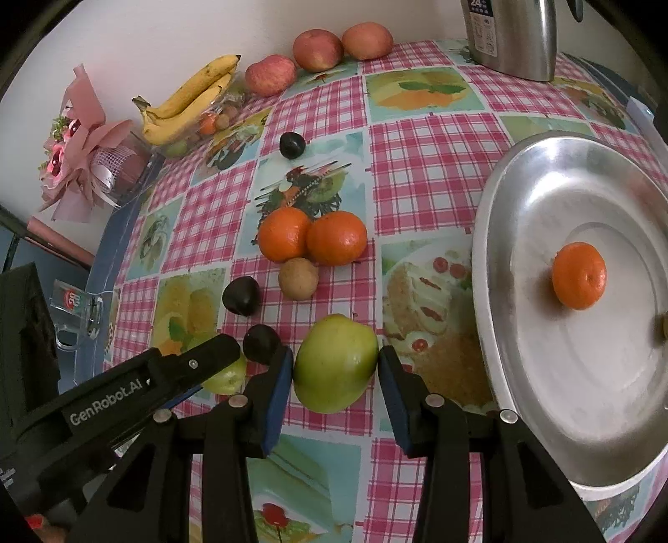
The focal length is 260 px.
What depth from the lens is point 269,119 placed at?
0.892 ft

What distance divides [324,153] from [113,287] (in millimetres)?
395

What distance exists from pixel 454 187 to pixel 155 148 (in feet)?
1.534

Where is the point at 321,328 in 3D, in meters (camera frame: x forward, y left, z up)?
(0.117, 0.005, -0.019)

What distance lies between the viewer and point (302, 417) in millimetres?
144

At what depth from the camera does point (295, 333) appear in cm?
16.5

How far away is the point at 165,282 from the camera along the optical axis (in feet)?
0.797

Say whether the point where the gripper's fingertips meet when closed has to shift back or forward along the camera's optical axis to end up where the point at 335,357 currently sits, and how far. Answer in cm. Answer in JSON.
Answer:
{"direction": "back", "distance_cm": 2.1}

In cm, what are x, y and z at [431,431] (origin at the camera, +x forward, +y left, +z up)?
(6.5, -3.0, -4.4)

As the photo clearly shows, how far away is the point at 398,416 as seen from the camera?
76mm

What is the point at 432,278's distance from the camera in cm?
14.3

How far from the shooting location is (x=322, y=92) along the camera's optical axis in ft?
0.830

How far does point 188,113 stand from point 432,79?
13.70 inches

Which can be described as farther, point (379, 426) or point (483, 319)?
point (379, 426)

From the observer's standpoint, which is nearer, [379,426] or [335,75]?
[379,426]

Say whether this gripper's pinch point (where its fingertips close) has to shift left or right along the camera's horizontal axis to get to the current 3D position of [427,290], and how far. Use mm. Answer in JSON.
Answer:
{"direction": "right", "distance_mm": 54}

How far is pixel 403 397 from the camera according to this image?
0.078 metres

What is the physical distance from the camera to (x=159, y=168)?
400mm

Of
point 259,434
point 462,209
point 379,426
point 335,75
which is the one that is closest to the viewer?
point 259,434

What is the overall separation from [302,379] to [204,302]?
14.1 centimetres

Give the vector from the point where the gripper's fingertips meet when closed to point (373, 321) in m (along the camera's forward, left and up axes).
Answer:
(0.020, -0.023, 0.016)

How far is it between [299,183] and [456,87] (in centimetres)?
20.0

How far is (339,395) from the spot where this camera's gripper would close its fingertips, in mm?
24

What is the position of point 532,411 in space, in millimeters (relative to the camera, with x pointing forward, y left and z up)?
(87, -99, -62)

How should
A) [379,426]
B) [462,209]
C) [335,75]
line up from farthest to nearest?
1. [335,75]
2. [462,209]
3. [379,426]

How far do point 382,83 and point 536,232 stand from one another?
0.235 m
